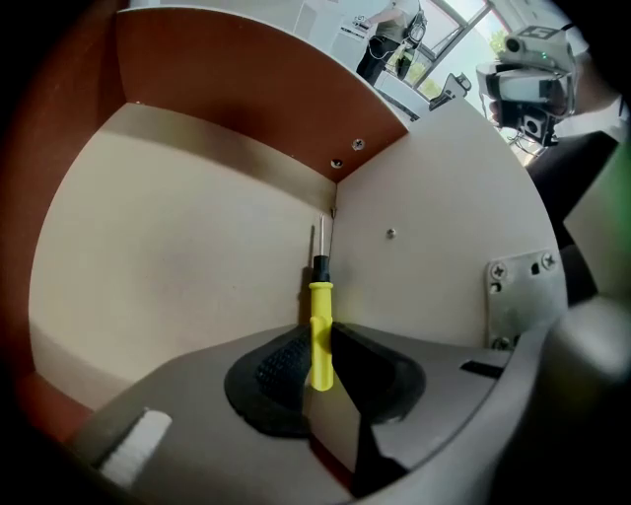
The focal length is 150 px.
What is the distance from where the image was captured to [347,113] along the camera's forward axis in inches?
3.66

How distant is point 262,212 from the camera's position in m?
0.114

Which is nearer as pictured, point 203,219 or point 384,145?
point 203,219

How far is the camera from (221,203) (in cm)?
9.7

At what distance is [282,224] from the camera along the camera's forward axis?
0.122m

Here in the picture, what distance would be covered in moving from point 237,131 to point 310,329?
7.24 inches

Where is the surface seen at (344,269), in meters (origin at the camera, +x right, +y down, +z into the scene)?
(0.021, 0.016, 0.120)

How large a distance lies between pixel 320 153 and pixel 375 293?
133 millimetres

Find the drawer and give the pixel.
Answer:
[188,257]

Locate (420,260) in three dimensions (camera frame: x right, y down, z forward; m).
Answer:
(0.056, 0.006, 0.073)

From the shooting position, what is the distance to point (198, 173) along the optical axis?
3.47 inches

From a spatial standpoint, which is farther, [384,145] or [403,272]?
[384,145]

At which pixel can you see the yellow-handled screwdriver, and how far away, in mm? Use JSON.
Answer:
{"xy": [320, 330], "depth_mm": 105}

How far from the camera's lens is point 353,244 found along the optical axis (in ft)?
0.394

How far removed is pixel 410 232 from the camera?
0.083 metres

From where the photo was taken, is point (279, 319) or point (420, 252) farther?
point (279, 319)

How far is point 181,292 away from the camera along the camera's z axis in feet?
0.245

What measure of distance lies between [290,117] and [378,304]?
6.17 inches

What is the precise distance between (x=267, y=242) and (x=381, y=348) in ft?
0.337
